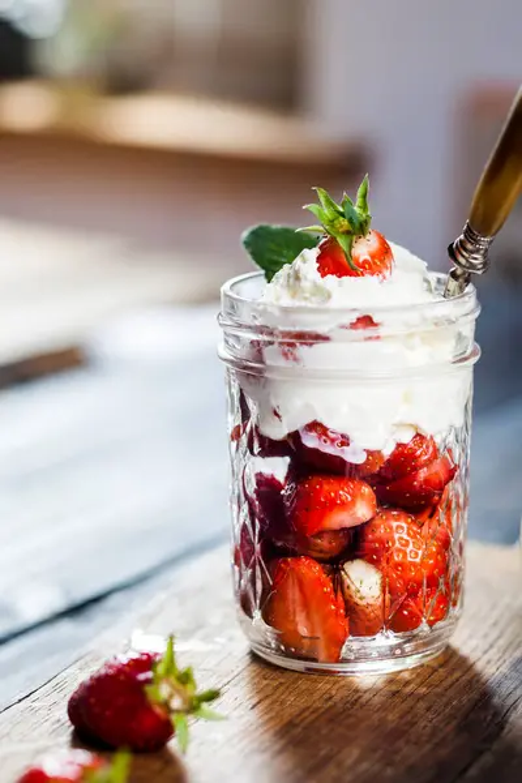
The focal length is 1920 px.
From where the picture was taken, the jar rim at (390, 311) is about 0.50 m away.
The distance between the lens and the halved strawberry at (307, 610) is 0.52 m.
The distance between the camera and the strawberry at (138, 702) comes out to 0.47 m.
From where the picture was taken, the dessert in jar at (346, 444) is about 0.51 m away.
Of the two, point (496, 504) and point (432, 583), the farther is point (496, 504).
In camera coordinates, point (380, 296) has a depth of 0.51 m.
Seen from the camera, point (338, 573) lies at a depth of 0.51 m.
